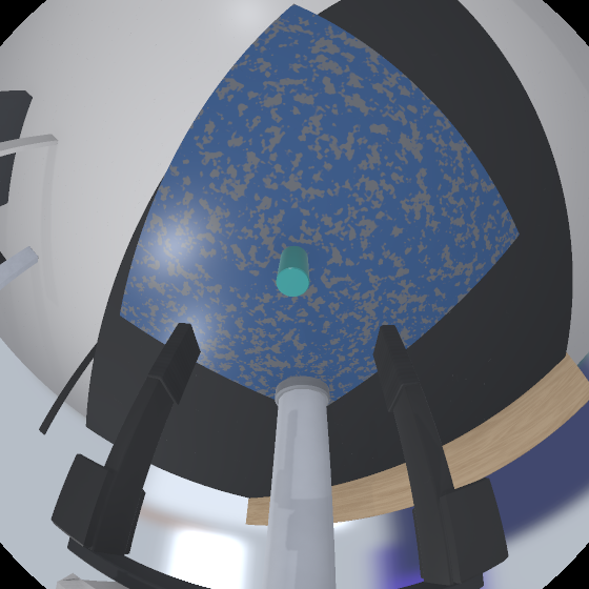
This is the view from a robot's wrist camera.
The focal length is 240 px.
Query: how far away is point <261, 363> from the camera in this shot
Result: Maybe 0.341 m.
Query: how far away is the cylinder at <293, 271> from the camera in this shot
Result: Maybe 0.201 m.
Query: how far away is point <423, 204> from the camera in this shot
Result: Maybe 0.215 m.
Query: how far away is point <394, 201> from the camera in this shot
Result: Maybe 0.216 m.
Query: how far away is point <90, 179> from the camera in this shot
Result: Maybe 0.814 m.
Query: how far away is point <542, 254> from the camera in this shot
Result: Maybe 0.230 m.
